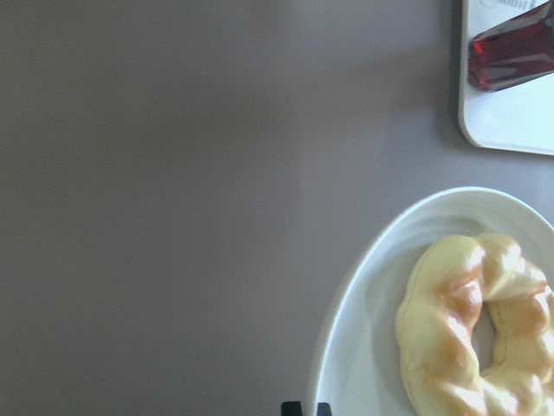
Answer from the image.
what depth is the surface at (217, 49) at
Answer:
31 cm
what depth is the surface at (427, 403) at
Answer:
17 cm
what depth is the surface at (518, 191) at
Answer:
42 cm
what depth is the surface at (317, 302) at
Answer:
34 cm
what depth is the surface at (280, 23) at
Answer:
32 cm
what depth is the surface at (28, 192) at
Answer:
26 cm
